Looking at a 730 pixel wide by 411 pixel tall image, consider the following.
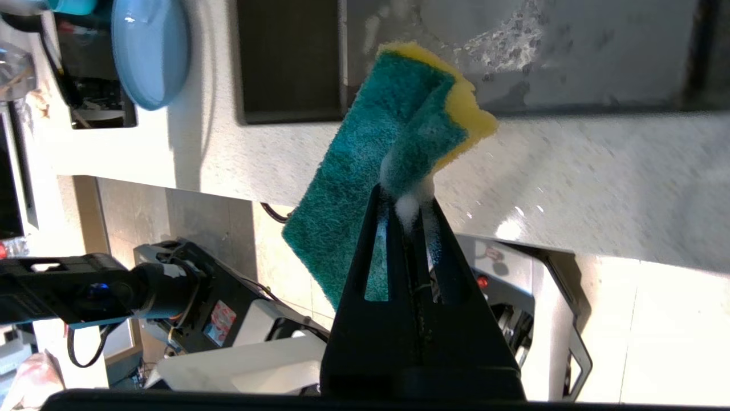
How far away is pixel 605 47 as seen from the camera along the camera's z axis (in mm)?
402

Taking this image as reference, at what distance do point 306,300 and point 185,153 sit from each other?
1238mm

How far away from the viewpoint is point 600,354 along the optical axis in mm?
1029

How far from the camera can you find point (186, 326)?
0.607m

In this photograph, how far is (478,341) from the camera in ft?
0.242

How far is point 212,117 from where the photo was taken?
1.691ft

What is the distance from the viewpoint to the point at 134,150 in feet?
2.192

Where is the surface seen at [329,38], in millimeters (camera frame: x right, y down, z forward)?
(-60, -266, 582)

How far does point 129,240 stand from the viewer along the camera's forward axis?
278.7cm

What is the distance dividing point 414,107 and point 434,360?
0.237ft

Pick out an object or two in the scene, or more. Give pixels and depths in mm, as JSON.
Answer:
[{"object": "sponge", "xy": [376, 171], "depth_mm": 124}]

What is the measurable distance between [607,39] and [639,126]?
0.217 meters

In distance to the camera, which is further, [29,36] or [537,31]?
[29,36]

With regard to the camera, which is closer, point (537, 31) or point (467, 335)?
point (467, 335)

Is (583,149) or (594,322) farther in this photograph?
(594,322)

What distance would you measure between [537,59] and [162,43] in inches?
21.07

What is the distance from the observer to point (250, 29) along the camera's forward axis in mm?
480

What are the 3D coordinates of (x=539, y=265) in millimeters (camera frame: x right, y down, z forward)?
(406, 140, 871)
